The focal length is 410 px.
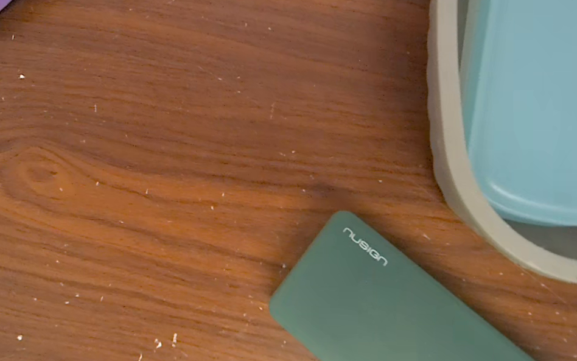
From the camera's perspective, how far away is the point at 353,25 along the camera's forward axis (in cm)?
26.6

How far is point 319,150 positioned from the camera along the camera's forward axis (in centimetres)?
25.6

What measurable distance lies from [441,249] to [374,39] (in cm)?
12.5

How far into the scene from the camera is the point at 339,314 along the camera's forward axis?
222 mm

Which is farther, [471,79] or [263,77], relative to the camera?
[263,77]

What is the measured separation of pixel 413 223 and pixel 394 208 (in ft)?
0.04

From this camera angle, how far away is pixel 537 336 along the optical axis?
0.25 metres

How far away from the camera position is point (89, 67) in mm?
252

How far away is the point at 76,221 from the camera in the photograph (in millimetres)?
241

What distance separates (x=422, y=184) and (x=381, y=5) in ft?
0.35

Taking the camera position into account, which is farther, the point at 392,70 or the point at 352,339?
the point at 392,70

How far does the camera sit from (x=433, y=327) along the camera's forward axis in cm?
22.4

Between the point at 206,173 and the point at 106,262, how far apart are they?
0.264 feet

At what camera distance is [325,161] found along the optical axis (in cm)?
25.6

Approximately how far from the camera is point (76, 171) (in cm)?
24.4

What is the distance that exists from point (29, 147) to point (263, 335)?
18.7cm

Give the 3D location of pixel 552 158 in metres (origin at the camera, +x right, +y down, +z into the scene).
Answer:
(0.120, -0.009, 0.214)

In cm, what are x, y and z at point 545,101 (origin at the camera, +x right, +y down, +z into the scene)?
(11.9, -3.5, 21.8)

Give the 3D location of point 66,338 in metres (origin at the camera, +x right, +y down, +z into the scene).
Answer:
(-0.137, 0.092, 0.233)

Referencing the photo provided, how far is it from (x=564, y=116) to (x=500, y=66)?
0.04m

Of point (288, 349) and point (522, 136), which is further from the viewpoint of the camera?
point (288, 349)
